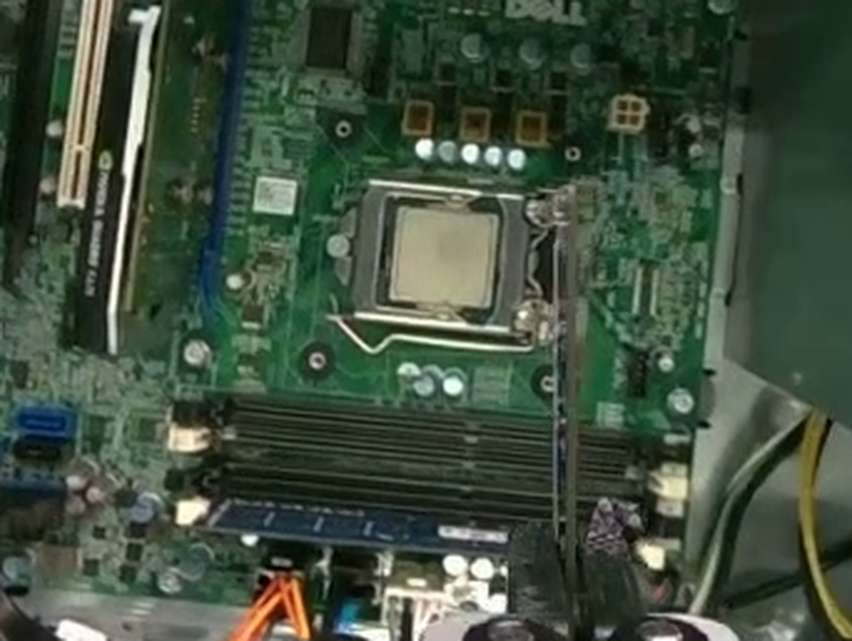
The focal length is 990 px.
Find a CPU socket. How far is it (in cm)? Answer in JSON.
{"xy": [439, 250], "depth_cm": 31.6}
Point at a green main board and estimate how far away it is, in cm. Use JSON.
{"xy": [399, 46], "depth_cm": 32.4}
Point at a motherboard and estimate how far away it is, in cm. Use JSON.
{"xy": [300, 140], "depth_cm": 32.2}
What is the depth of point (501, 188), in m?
0.320
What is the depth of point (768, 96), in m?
0.311
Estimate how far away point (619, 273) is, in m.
0.323
